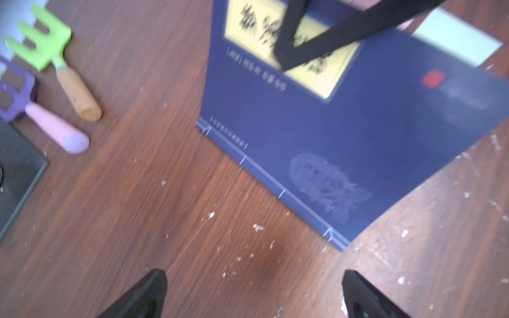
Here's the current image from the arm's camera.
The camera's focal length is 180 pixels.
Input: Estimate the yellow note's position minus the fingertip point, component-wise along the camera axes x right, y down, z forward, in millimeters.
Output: [1, -145, 24]
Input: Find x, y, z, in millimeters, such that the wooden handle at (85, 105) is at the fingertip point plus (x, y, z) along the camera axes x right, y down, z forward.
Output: [-199, -120, 114]
